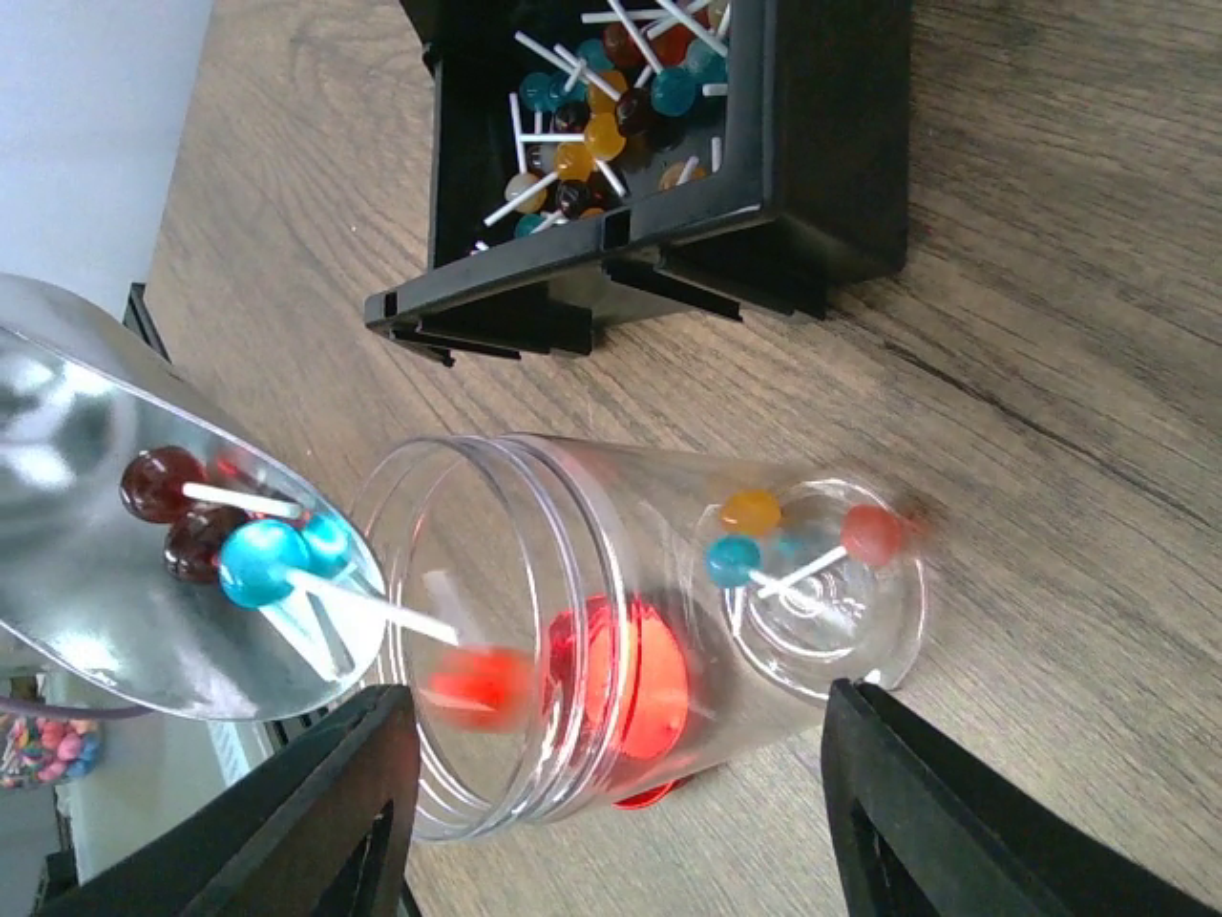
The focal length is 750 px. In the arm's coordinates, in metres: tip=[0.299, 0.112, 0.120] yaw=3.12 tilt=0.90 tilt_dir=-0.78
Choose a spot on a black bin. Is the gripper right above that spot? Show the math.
Black bin: pixel (829, 109)
Spot straight below the gripper: (936, 650)
Error right in the image ≈ 0.004 m
Error up in the image ≈ 0.111 m
Image right, in the arm's axes = (cos(yaw), sin(yaw)) = (cos(3.12), sin(3.12)) = (-1.000, 0.022)
Image up, in the arm's axes = (-sin(yaw), cos(yaw)) = (-0.022, -1.000)
Move = error right · image right + error up · image up = 0.004 · (-1.000, 0.022) + 0.111 · (-0.022, -1.000) = (-0.006, -0.111) m
Goal = tip + move = (0.299, 0.112) + (-0.006, -0.111) = (0.293, 0.001) m
Length of the move = √((-0.006)² + (-0.111)²) = 0.111 m
Lined up (within 0.02 m)? 0.111 ≥ 0.02, so no
